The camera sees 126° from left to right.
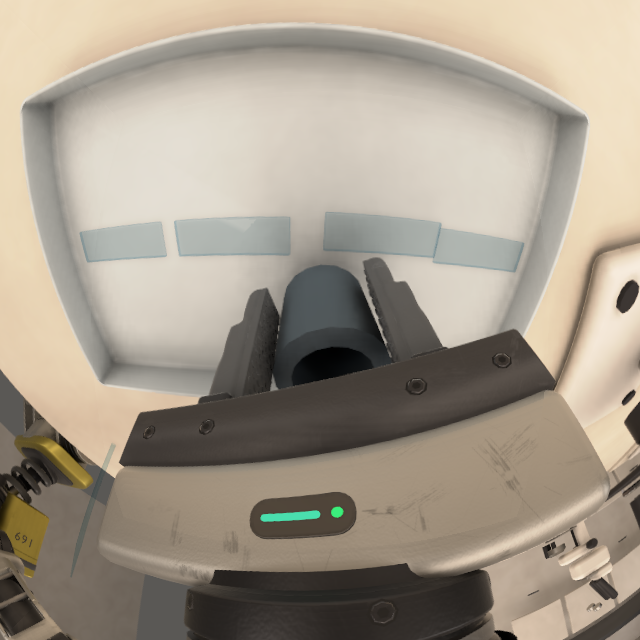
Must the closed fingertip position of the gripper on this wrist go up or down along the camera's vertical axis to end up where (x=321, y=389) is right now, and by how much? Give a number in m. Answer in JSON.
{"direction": "down", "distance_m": 0.032}

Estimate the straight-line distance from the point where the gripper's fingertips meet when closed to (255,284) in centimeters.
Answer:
6.0

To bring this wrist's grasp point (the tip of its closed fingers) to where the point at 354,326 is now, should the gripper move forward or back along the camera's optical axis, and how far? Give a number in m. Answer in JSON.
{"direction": "back", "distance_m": 0.041}

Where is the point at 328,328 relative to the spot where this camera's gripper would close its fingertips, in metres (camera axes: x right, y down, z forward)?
(0.004, 0.019, -0.043)

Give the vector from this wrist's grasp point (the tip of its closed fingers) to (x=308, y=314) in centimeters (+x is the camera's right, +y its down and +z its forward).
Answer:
(-0.4, 1.4, -3.2)

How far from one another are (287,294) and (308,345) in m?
0.051

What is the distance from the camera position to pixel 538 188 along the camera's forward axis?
0.152m

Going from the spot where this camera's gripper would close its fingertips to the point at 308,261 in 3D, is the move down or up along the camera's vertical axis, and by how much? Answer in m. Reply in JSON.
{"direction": "up", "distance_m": 0.022}

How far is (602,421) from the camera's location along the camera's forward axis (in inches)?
15.81

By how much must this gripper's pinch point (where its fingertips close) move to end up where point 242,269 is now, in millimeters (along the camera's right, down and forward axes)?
(-51, -17, 34)

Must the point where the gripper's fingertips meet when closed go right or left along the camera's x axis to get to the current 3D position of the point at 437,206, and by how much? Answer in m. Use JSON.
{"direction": "right", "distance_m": 0.075}

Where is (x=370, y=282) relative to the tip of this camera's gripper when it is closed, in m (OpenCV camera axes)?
(0.023, -0.001, -0.025)

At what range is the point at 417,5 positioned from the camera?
90 mm

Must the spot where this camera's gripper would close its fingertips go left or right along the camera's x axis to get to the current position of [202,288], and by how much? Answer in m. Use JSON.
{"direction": "left", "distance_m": 0.082}

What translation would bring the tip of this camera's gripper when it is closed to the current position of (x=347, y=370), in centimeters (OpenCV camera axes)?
(1.4, 4.2, -0.5)

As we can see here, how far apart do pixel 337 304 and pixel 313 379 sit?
42mm

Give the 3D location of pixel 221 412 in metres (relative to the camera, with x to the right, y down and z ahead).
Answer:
(-0.025, 0.023, 0.068)

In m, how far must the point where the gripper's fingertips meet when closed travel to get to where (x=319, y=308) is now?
0.033

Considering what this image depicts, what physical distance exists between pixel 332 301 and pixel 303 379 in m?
0.041

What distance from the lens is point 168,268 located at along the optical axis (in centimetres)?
18.2
